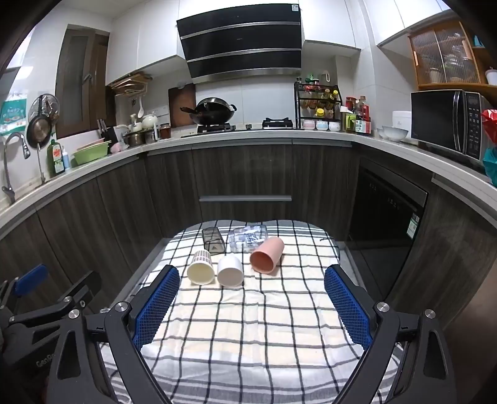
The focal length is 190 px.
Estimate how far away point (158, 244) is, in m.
1.37
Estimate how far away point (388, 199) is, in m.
0.67
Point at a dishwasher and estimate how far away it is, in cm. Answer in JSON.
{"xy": [389, 204], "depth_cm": 66.5}
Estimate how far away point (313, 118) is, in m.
1.21
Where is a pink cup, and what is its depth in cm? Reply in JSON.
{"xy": [264, 258], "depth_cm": 53.0}
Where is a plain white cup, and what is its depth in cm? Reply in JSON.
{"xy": [230, 268], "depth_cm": 45.4}
